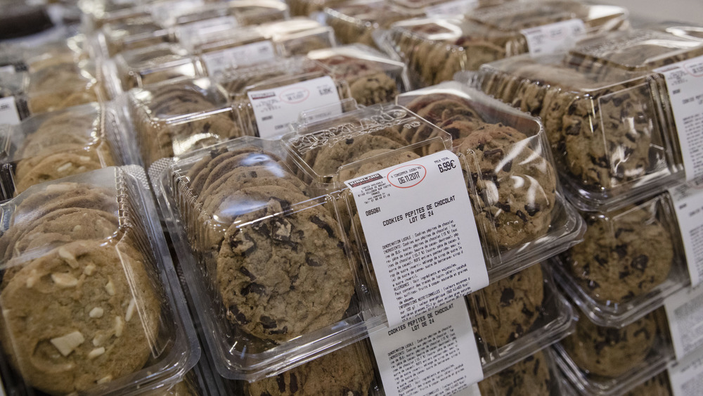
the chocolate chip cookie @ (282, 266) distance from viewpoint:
38.7 centimetres
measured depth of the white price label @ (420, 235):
40.3 centimetres
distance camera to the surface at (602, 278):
51.0 centimetres
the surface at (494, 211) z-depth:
43.3 centimetres
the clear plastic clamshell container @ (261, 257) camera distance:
38.4 centimetres
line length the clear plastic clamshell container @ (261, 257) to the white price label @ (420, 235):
9.8 centimetres
